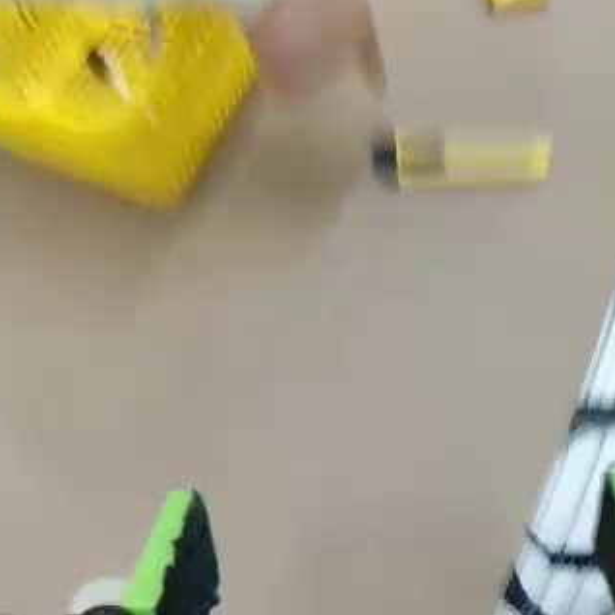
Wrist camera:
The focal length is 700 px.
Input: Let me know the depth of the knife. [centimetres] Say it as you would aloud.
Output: fifty-six centimetres
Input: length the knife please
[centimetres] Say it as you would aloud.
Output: fifteen centimetres
